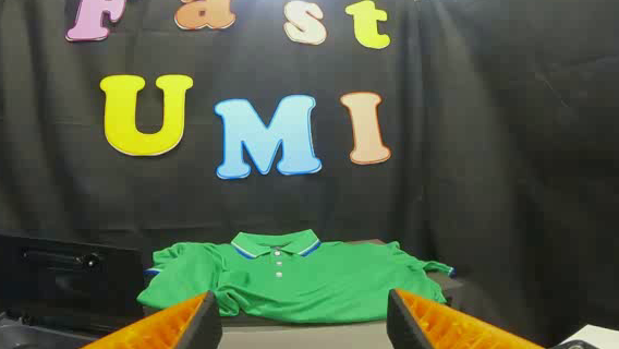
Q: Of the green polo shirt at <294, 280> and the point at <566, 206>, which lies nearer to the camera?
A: The green polo shirt at <294, 280>.
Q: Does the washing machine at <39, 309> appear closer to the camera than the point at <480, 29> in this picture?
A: Yes.
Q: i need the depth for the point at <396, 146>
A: 126.6 cm.
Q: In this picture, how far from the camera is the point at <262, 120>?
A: 119.2 cm.
